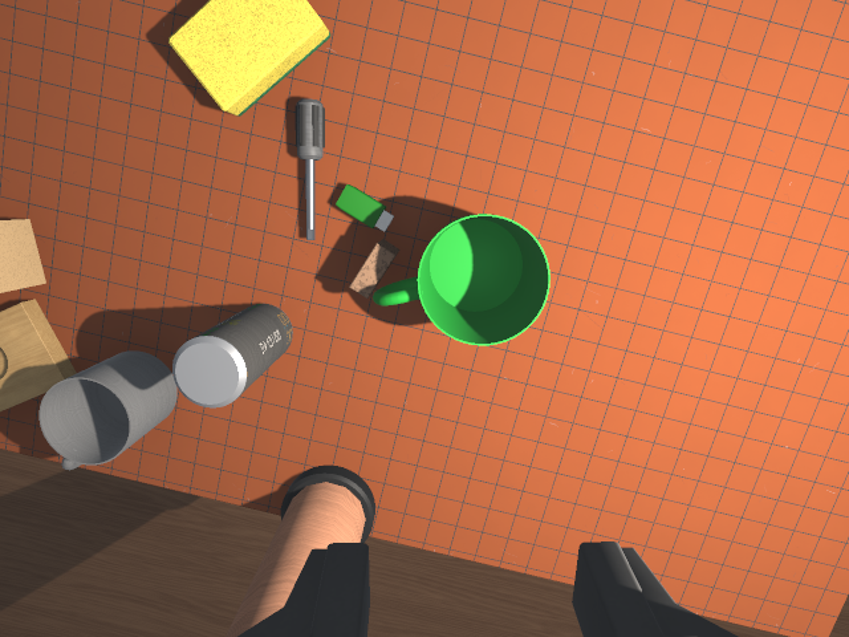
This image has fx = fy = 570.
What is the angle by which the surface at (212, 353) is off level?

0°

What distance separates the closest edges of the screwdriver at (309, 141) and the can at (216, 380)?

69 mm

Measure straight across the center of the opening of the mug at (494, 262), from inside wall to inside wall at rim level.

92 mm

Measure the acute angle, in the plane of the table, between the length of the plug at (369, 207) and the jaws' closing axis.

31°

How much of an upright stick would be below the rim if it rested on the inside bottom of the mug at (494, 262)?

96 mm

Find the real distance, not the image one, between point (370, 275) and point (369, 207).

66 mm

